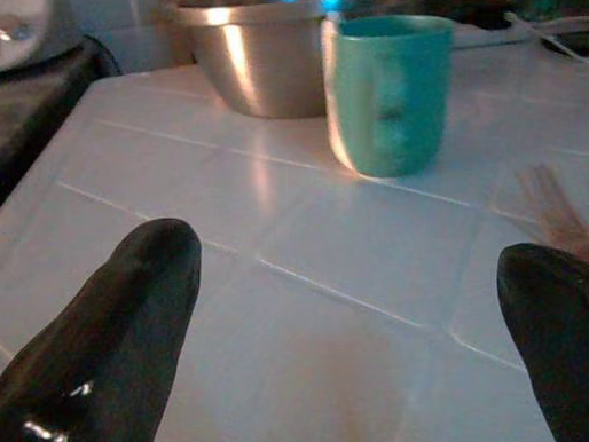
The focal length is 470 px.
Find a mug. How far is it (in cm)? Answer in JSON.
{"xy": [390, 92], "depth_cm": 25.6}
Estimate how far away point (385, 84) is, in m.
0.254
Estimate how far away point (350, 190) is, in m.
0.303
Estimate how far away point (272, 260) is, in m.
0.247
